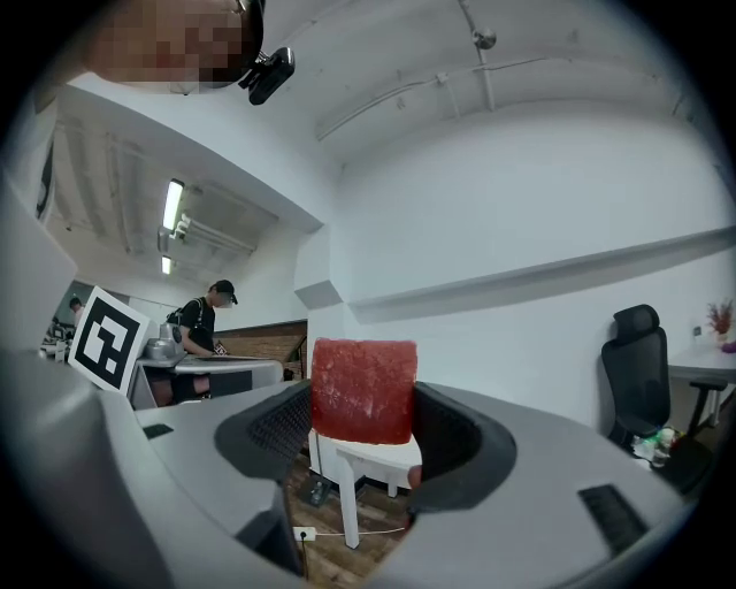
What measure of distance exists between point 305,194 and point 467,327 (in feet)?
4.869

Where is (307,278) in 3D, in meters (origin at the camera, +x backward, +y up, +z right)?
(-1.288, 0.126, -0.461)

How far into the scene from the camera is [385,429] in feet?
0.311

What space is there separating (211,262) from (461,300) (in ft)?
16.200

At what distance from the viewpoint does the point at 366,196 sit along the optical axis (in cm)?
141.0

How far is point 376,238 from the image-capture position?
124.3 centimetres

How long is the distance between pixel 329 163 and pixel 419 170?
0.960 metres

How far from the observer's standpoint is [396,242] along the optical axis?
114.8 centimetres

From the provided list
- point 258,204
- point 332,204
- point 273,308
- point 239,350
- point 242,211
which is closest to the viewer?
point 258,204

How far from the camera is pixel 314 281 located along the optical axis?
4.041ft

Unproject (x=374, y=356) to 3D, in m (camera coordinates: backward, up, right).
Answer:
(-0.105, -0.038, 0.004)

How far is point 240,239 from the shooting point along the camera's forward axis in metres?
2.717

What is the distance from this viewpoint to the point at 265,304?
1.984 metres

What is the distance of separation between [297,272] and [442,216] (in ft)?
3.837

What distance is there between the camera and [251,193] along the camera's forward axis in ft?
3.192

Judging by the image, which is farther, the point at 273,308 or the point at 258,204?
the point at 273,308

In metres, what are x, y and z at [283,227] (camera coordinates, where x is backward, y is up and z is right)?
(-2.220, 0.964, -1.188)

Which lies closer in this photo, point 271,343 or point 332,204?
point 332,204

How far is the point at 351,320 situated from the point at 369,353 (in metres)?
1.158

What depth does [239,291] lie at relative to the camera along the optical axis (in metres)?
2.594

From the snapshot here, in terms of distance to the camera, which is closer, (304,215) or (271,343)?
(304,215)

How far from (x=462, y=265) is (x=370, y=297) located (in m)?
0.604

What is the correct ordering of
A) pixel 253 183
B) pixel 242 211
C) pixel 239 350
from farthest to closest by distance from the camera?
pixel 239 350 → pixel 242 211 → pixel 253 183
